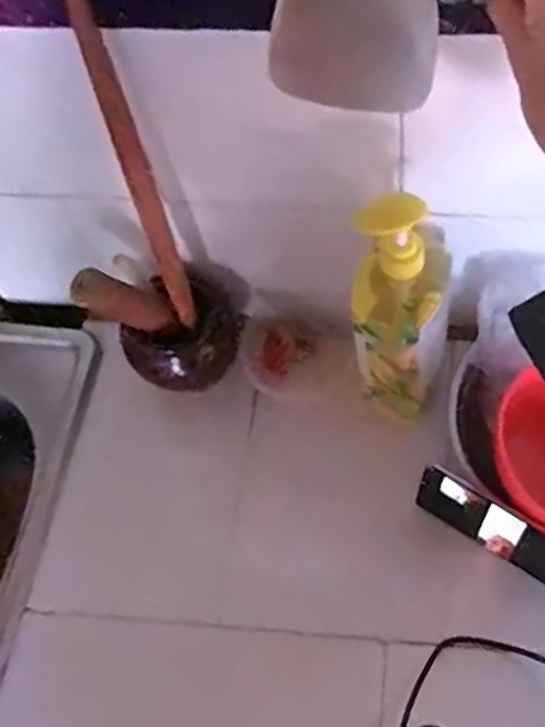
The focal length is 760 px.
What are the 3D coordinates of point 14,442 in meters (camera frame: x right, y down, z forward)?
(-0.262, 0.081, 0.838)

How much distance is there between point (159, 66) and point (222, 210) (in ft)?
0.550

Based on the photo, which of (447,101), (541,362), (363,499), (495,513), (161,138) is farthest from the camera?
(363,499)

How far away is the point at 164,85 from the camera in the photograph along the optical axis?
54.3 centimetres

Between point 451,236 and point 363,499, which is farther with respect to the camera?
point 363,499

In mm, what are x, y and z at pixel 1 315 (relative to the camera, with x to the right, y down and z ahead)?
(-289, -54, 875)

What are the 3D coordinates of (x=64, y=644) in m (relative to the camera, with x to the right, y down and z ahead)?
(-0.180, 0.250, 0.719)

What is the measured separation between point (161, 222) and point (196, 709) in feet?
1.398

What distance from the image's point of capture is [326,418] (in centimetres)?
79.0

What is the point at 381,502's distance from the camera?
75.5 cm

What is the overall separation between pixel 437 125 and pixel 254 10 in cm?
15.8

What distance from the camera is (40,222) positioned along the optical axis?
0.754m

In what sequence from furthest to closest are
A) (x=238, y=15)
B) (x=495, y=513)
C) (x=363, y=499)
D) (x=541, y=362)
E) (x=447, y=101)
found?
1. (x=363, y=499)
2. (x=495, y=513)
3. (x=447, y=101)
4. (x=238, y=15)
5. (x=541, y=362)

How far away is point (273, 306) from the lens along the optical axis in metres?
0.806

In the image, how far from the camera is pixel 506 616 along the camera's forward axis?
66.4 cm

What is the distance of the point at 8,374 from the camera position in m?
0.857

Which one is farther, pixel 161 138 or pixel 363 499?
pixel 363 499

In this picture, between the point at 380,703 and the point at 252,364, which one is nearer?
the point at 380,703

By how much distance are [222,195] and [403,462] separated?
0.316m

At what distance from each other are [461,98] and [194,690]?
55.0 cm

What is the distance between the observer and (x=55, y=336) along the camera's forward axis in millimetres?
850

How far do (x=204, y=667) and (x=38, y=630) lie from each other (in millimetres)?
150

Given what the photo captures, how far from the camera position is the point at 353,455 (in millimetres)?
776
